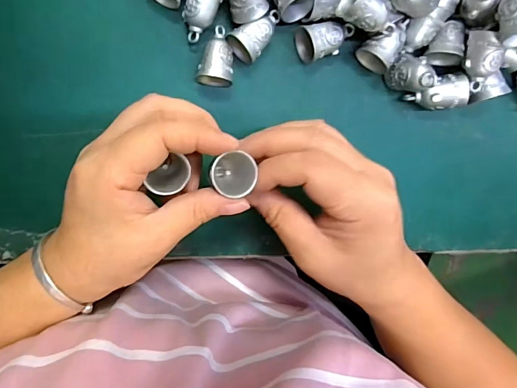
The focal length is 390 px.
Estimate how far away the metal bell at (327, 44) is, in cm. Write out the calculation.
Endpoints: (294, 44), (354, 32)
Actual size ≈ 4.1 cm
Size in pixels = sqrt((354 - 294)^2 + (44 - 32)^2) = 61 px
Distance from the camera = focal length * actual size / size in pixels = 390 * 4.1 / 61 = 26.2 cm
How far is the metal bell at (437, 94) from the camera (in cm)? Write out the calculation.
Endpoints: (404, 99), (470, 85)
Actual size ≈ 4.7 cm
Size in pixels = sqrt((470 - 404)^2 + (99 - 85)^2) = 67 px
Distance from the camera = focal length * actual size / size in pixels = 390 * 4.7 / 67 = 27.4 cm
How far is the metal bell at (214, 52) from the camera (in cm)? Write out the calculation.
Endpoints: (222, 26), (210, 86)
Actual size ≈ 4.1 cm
Size in pixels = sqrt((222 - 210)^2 + (86 - 26)^2) = 61 px
Distance from the camera = focal length * actual size / size in pixels = 390 * 4.1 / 61 = 26.2 cm
